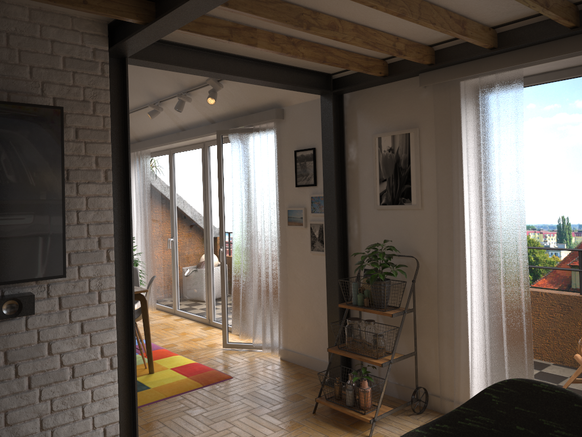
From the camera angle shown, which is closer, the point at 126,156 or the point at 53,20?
the point at 53,20

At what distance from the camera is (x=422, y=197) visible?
3.59 metres

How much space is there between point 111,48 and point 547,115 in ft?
8.63

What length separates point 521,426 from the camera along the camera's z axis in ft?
5.73

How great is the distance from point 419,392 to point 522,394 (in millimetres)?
1804

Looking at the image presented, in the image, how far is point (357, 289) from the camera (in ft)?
12.0

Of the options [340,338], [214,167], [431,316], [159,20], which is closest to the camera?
[159,20]

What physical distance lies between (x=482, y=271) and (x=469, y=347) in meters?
0.52

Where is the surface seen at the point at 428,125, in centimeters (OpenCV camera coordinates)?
(97, -50, 354)

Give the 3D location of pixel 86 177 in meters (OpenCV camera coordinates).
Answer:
(-1.06, -0.10, 2.62)

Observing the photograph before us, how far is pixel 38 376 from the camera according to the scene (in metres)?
2.45

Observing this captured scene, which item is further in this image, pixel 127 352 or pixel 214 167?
pixel 214 167

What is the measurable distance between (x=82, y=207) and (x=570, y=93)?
2.89 m

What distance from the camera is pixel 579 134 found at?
3021 mm

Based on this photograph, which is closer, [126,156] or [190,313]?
[126,156]

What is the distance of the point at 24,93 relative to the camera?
7.99ft

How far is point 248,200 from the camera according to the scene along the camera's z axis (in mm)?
5021

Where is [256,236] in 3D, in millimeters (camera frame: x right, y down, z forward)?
(-337, 385, 4939)

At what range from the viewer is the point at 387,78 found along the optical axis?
3598 millimetres

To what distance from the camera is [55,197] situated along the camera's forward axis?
2.44 metres

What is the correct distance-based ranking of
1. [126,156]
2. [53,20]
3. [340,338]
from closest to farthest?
[53,20] < [126,156] < [340,338]

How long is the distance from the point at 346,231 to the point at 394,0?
2.08 meters

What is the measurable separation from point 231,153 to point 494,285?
2911 mm
